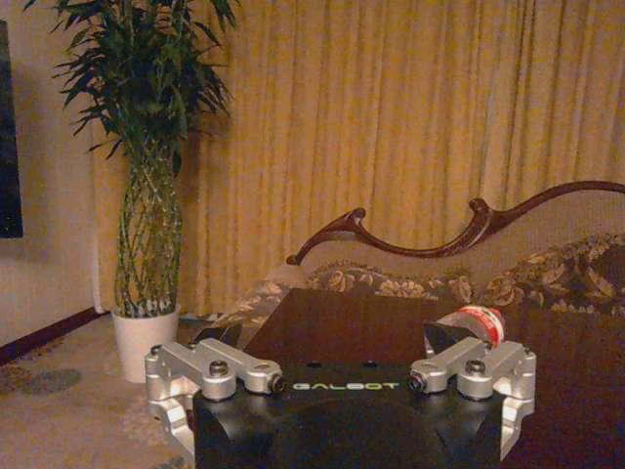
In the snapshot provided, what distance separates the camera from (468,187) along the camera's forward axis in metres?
2.272

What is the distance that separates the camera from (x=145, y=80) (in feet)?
5.550

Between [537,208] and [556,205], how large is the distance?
7.6 centimetres

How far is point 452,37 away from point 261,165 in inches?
53.13

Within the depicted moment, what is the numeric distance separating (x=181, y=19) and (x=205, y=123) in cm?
72.1

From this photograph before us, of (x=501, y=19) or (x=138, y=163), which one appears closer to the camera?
(x=138, y=163)

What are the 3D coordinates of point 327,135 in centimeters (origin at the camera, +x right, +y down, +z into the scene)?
(8.3, -64.1, 236.0)

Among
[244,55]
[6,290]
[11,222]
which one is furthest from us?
[244,55]

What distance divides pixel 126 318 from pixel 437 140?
77.38 inches

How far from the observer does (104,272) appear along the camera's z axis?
8.687ft

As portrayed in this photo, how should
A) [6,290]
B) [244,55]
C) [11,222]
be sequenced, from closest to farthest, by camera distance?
1. [11,222]
2. [6,290]
3. [244,55]

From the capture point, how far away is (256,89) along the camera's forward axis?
237.5 cm

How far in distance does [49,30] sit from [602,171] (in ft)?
10.707

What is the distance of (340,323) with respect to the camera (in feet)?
1.927

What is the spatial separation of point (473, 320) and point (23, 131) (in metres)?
2.468

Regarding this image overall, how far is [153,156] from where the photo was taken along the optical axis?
71.63 inches

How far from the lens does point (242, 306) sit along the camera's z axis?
49.44 inches

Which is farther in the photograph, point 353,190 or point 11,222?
point 353,190

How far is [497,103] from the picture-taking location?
2.201 metres

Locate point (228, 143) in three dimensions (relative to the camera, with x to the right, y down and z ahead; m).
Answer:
(-0.547, -0.614, 2.439)

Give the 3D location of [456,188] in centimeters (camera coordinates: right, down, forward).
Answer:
(84.7, -30.8, 228.1)

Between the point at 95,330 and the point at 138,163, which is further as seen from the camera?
the point at 95,330

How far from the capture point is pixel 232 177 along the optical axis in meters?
2.470
